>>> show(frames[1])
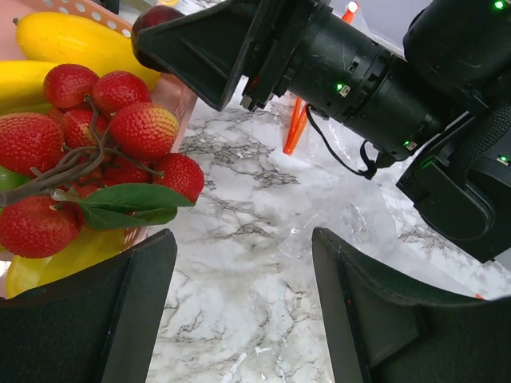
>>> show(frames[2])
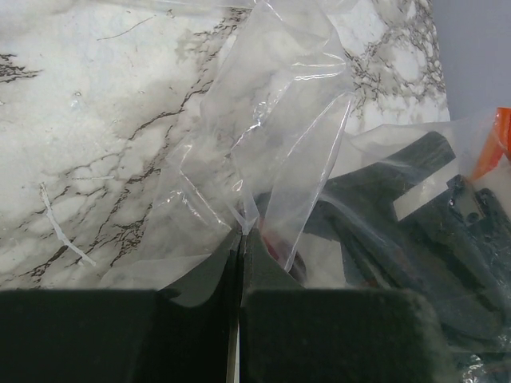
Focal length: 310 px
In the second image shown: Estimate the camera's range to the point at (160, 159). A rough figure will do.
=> 170 millimeters
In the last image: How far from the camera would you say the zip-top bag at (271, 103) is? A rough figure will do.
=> 227 millimeters
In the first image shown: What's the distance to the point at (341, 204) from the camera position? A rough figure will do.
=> 450 millimeters
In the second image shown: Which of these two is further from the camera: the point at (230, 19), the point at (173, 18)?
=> The point at (230, 19)
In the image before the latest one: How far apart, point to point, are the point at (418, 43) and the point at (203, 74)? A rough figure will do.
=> 132 millimeters
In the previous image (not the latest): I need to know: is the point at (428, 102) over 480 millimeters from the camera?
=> No
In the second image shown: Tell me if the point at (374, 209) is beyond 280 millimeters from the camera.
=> No
